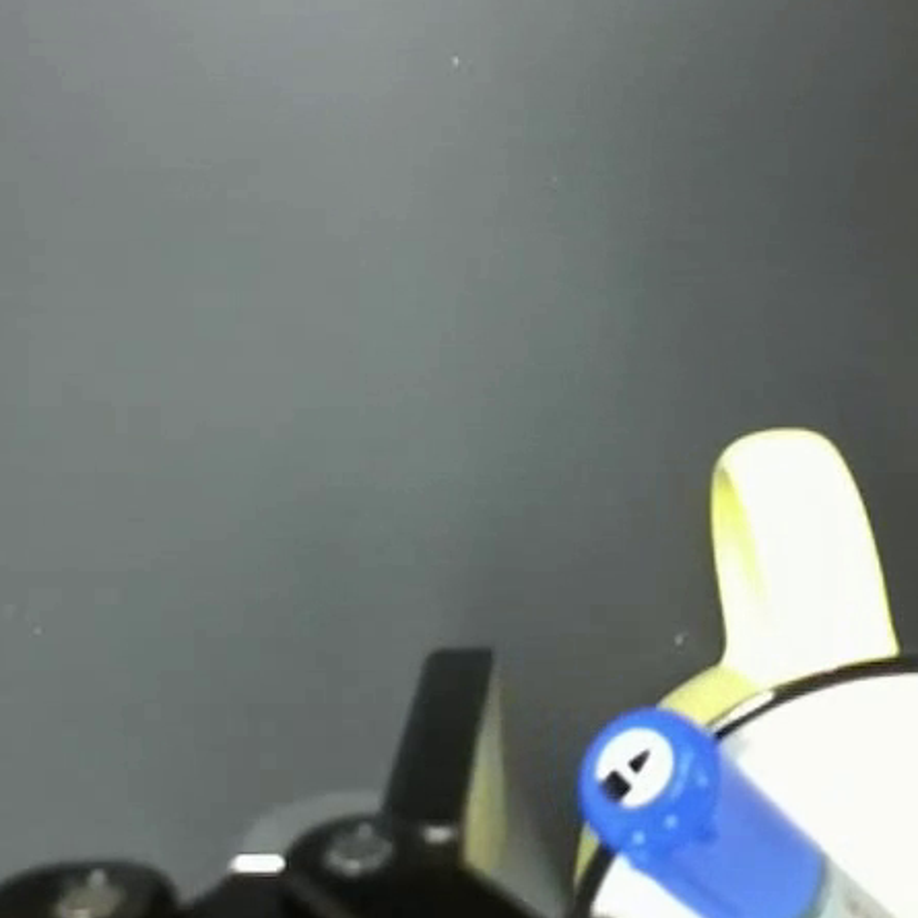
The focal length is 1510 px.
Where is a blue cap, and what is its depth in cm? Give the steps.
Location: (681, 817)
Edge pixels: (650, 878), (748, 780)
Size in pixels = √((748 - 650)² + (878 - 780)²) = 139 px
Real size ≈ 1.6 cm
Depth = focal length × real size / size in pixels = 1510 × 1.6 / 139 = 17.4 cm
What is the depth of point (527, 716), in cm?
28.0
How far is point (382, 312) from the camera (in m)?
0.278
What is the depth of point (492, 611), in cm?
27.9
